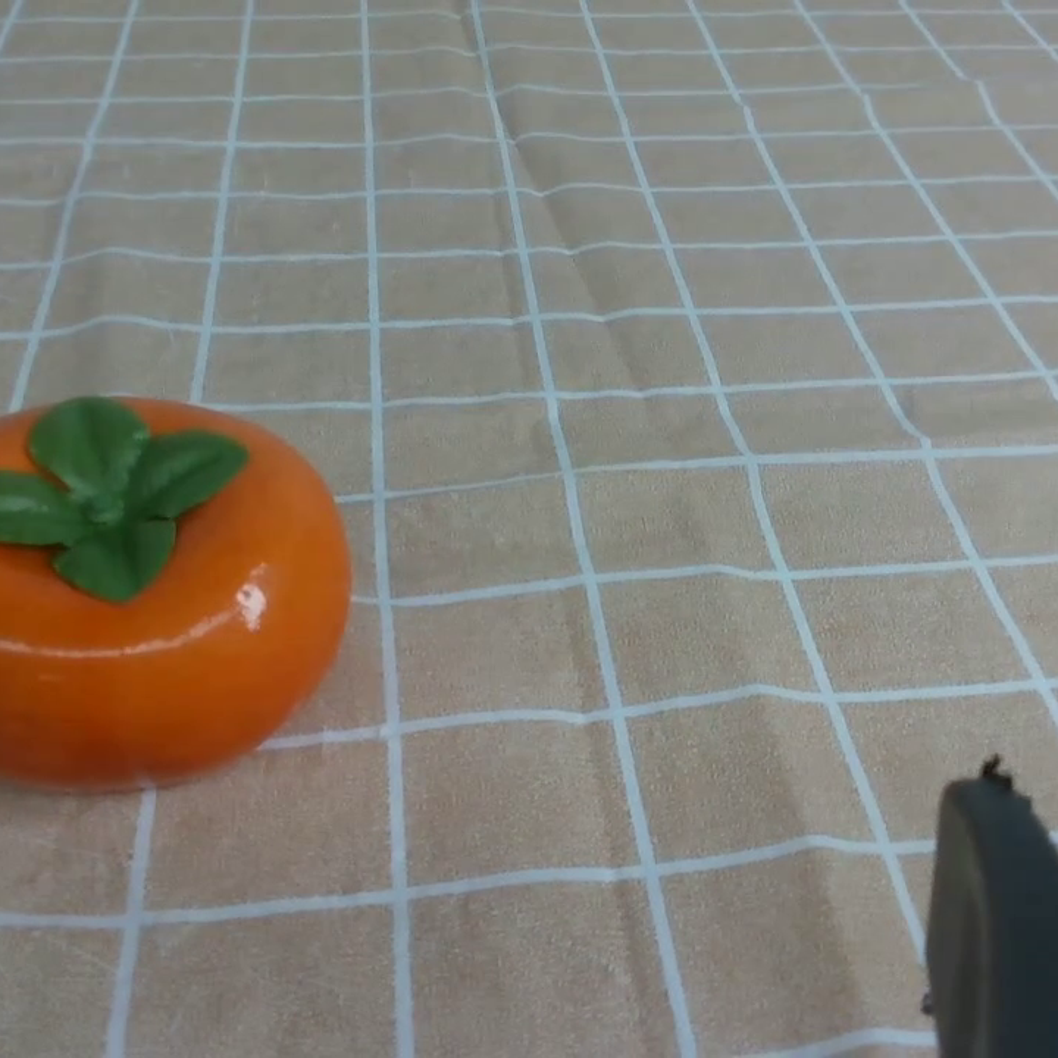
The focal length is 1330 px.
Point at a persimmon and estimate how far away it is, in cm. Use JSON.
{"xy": [103, 556], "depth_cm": 23.8}
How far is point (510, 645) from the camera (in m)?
0.30
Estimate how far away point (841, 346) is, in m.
0.40
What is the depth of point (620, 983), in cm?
23.8
